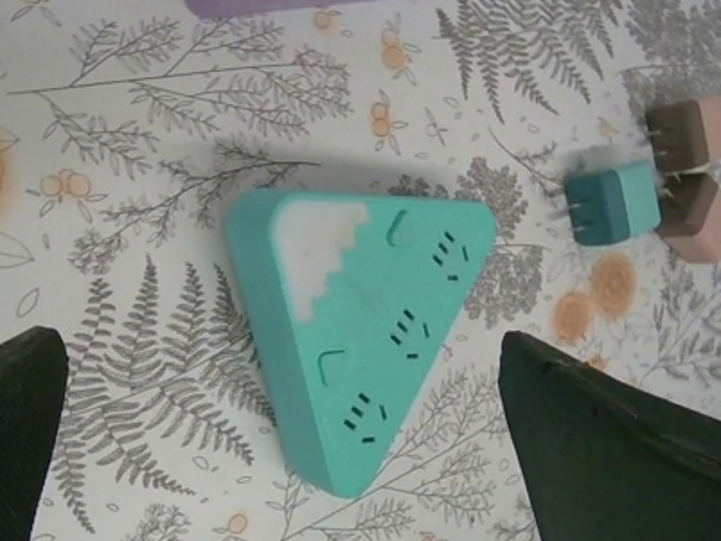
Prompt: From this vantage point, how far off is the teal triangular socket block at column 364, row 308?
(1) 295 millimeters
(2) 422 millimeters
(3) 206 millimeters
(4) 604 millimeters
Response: 1

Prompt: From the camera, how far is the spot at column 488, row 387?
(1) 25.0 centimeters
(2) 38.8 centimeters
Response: 2

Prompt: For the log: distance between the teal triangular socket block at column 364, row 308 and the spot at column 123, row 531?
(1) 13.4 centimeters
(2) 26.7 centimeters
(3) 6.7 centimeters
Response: 1

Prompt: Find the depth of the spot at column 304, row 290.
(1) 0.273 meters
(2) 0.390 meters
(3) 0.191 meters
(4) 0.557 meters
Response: 1

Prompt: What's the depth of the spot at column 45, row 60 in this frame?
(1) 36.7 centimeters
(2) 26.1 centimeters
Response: 2

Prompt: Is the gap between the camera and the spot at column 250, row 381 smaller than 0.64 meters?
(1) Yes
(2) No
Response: 1

